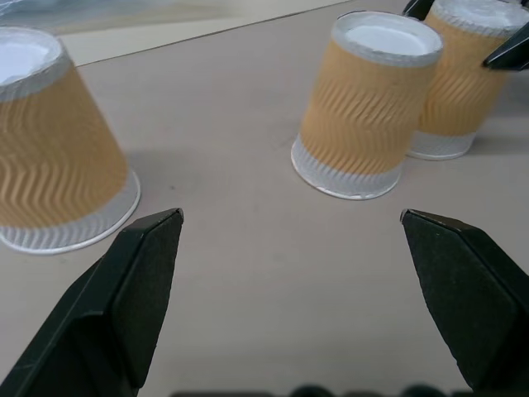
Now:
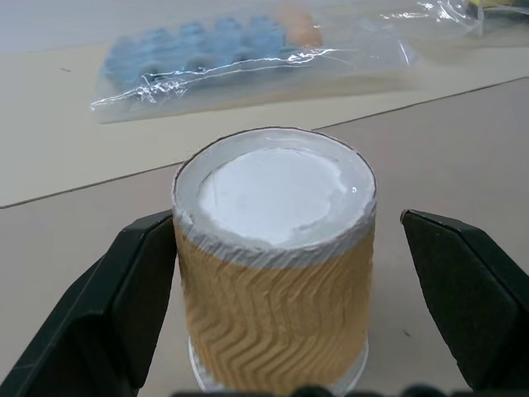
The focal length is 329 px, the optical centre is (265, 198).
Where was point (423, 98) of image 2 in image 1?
[241, 26]
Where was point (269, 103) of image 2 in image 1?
[103, 32]
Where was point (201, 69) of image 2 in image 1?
out of view
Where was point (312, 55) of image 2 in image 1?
out of view
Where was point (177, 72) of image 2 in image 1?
out of view
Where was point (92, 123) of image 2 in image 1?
out of view
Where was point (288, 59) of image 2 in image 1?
out of view
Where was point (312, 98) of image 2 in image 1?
[144, 27]
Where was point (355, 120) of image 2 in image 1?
[179, 46]
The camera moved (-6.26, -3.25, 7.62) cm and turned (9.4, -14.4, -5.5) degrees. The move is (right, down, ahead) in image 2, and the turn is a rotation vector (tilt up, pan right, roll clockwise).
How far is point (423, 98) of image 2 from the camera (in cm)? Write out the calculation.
Match in image 1: (241, 26)
Lens distortion: small
Without the rotation = (241, 26) rotated by (-9.4, 14.4, 5.5) degrees = (337, 90)
Shift in x = 337 - 423 = -86 px
Pixels from centre = 337 - 265 = 72 px
Depth = (focal length × move right - pixels from centre × move ahead) / shift = (329 × (-6.26) - 72 × 7.62) / (-86) = (-2059.54 - 548.64) / (-86) = -2608.18 / (-86) = 30.3 cm
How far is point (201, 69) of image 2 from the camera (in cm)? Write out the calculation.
Match in image 1: out of view, so can't triangulate
Estimated depth ≈ 30.9 cm
